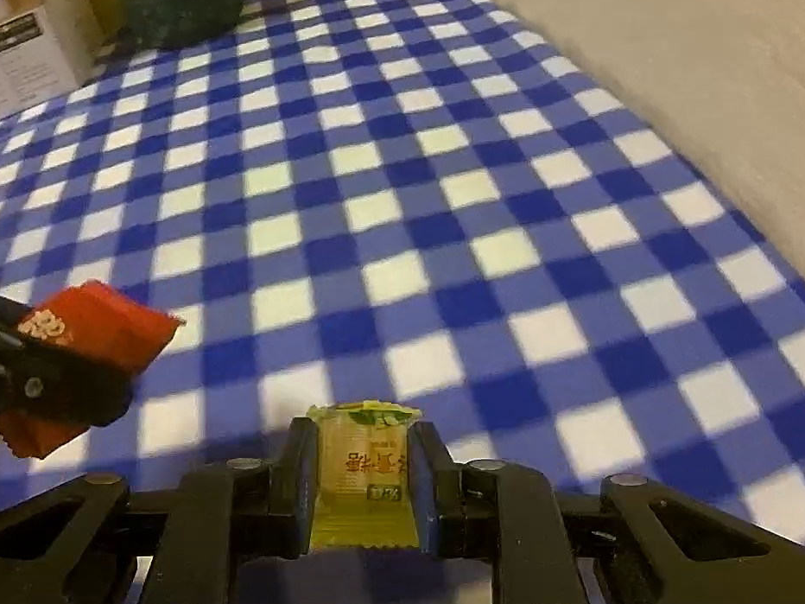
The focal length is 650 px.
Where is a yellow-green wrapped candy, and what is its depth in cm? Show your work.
Position in the image: (364, 452)
Endpoints: (362, 402), (364, 548)
Size in the image = sqrt((364 - 362)^2 + (548 - 402)^2) = 146 px
True size ≈ 3.3 cm
Distance from the camera = focal length * true size / size in the image = 650 * 3.3 / 146 = 14.7 cm
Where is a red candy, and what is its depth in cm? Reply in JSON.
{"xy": [106, 327], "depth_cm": 17.4}
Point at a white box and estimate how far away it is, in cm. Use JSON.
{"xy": [6, 9], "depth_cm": 48.6}
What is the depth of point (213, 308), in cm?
31.1
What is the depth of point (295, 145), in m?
0.41
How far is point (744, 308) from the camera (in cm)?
25.7
